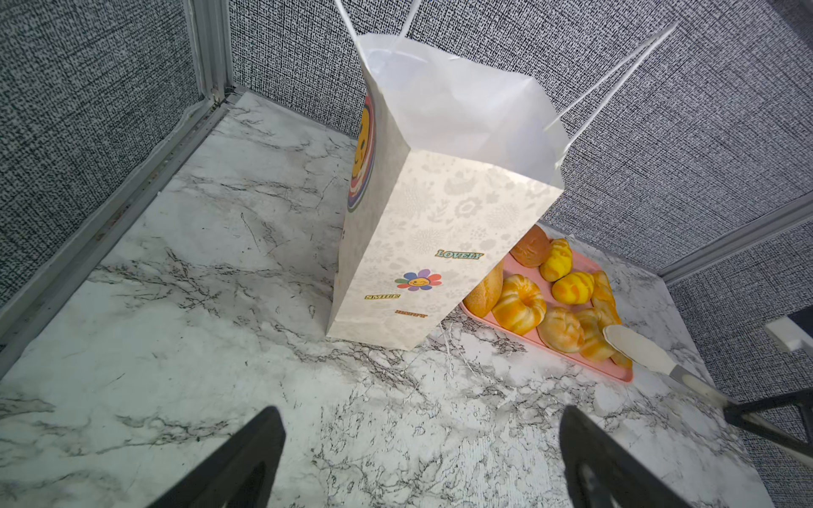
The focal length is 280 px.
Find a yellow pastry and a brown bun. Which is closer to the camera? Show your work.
Yellow pastry: at (521, 307), depth ≈ 44.8 cm
Brown bun: at (532, 251), depth ≈ 54.9 cm
Compare the depths: 44.8 < 54.9
Closer: yellow pastry
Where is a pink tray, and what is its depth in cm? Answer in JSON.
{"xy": [622, 374], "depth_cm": 53.1}
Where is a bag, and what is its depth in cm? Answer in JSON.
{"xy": [467, 216], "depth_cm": 18.8}
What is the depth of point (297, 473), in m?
0.269
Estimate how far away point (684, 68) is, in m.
0.467
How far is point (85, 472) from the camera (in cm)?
21.8
